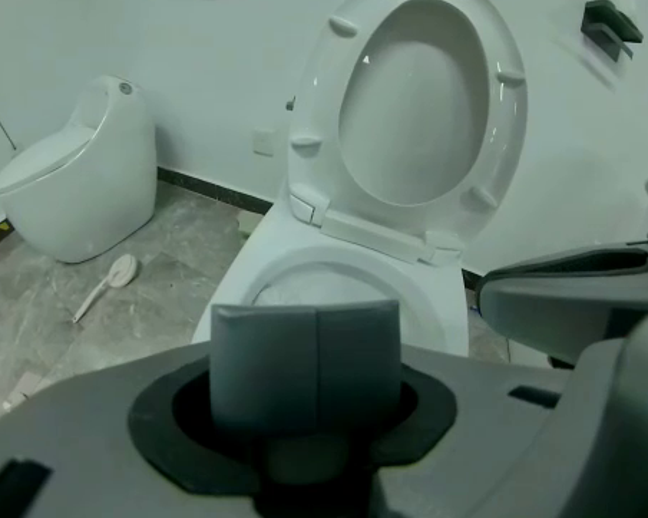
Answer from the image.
<question>Depth of the surface at column 171, row 165 from the viewer?
A: 3205 mm B: 2101 mm C: 902 mm D: 1377 mm</question>
<answer>C</answer>
<question>Report the depth value at the surface at column 366, row 273.
A: 403 mm B: 279 mm C: 582 mm</question>
<answer>A</answer>
<question>Is the surface at column 301, row 220 or the surface at column 323, row 53 the nearer one?
A: the surface at column 301, row 220 B: the surface at column 323, row 53</question>
<answer>B</answer>
<question>Need depth of the surface at column 430, row 161 from the camera.
A: 96 mm B: 180 mm C: 334 mm</question>
<answer>C</answer>
<question>Is the surface at column 387, row 319 or the surface at column 367, row 55 the nearer one?
A: the surface at column 387, row 319 B: the surface at column 367, row 55</question>
<answer>A</answer>
<question>What's the straight distance from the surface at column 430, row 161 over to the surface at column 323, row 53?
A: 400 mm B: 245 mm</question>
<answer>B</answer>
